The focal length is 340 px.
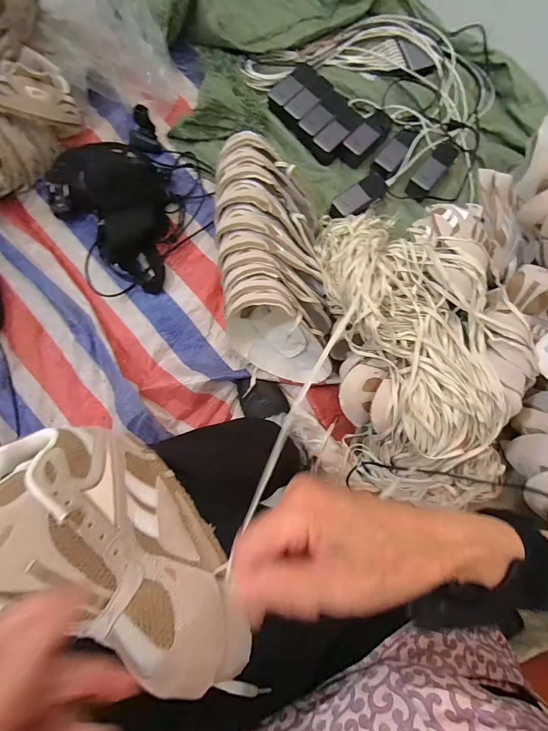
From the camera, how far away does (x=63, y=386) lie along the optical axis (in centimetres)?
75.1

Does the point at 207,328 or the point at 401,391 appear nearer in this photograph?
the point at 401,391

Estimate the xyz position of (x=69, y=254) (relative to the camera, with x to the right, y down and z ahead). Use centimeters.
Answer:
(-47.8, -26.0, 79.2)

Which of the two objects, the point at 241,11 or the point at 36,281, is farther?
the point at 241,11

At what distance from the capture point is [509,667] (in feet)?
0.946

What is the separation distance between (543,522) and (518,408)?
0.754 ft

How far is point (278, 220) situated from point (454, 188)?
1.519 ft

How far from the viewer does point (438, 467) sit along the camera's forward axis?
574 mm

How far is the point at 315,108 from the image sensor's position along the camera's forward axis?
2.583ft

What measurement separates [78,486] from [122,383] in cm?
45.4

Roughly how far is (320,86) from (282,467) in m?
0.870

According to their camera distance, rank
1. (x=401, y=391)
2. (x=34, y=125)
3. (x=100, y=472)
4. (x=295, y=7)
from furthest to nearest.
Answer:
(x=295, y=7) > (x=34, y=125) > (x=401, y=391) > (x=100, y=472)

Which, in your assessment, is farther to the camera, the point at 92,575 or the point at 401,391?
the point at 401,391

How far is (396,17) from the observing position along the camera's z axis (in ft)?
2.750

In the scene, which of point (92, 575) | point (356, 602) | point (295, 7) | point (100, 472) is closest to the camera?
point (356, 602)

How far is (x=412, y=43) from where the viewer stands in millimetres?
819

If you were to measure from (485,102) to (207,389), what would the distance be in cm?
95.8

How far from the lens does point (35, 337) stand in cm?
76.3

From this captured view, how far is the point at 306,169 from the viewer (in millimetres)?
797

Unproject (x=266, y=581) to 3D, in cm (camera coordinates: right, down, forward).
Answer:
(-0.4, 11.9, 18.7)

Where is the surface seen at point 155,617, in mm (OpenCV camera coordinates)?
(-87, 185, 248)

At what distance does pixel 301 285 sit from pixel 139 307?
1.248 feet

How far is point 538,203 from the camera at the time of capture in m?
0.560
